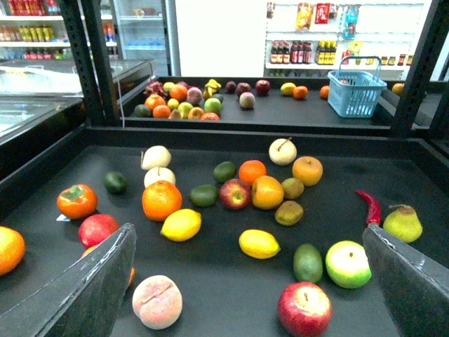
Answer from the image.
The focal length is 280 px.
forward TCP travel left to the apple at pixel x=304, y=307: 189mm
the apple at pixel x=304, y=307 side-to-side offset from the jaws: right 114mm
